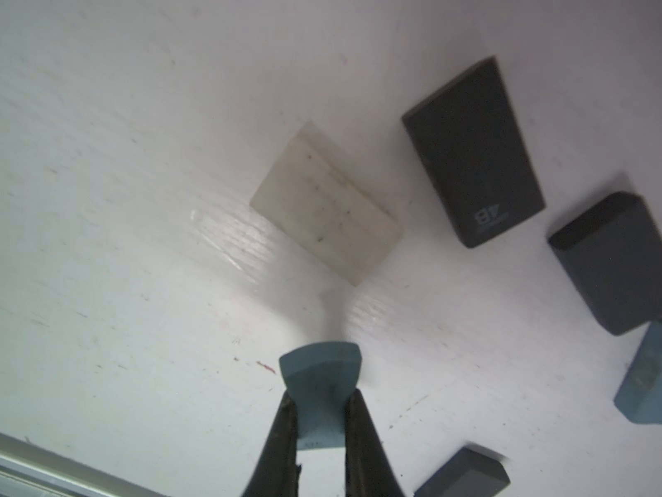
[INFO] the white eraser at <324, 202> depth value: 85 mm
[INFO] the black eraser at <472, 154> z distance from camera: 80 mm
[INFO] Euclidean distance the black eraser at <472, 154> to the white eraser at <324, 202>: 44 mm
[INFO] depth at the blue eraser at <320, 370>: 86 mm
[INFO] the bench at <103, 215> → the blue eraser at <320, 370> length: 89 mm
